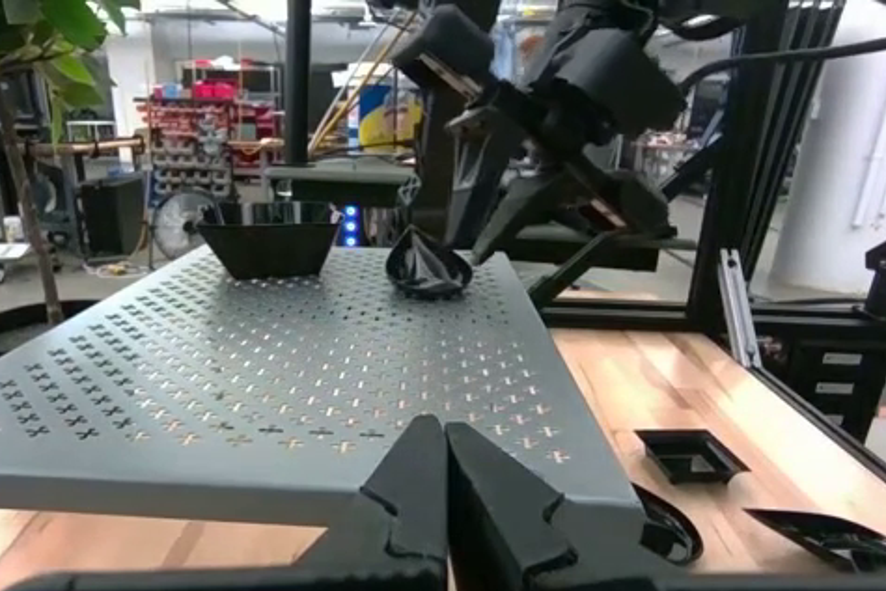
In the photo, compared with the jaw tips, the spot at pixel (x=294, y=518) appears lower.
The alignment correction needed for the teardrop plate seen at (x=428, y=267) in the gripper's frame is 0.01 metres to the right and 0.02 metres down.
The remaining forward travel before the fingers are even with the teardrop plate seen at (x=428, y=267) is 0.24 metres.
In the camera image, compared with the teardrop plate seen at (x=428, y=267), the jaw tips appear lower.
